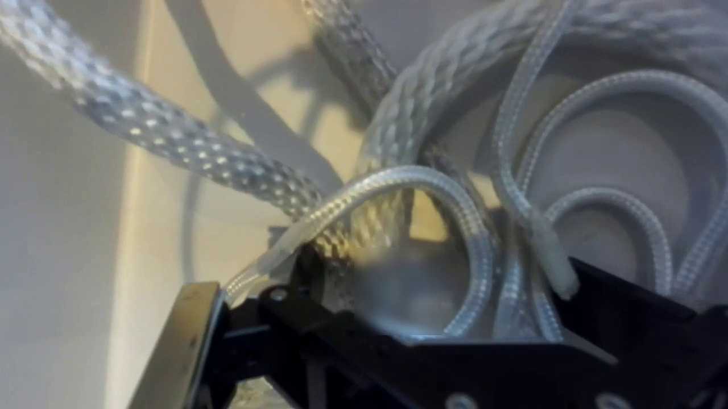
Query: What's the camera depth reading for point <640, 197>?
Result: about 0.135 m
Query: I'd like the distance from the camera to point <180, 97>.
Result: about 0.170 m
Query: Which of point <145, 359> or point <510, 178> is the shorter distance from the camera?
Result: point <510, 178>
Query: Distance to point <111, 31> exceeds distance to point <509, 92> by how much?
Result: about 0.041 m
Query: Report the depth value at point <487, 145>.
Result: about 0.141 m
